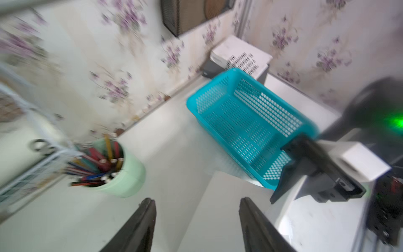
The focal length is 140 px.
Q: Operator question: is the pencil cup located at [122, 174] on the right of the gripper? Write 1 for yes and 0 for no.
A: 0
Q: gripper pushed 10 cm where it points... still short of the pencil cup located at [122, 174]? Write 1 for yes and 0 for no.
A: 1
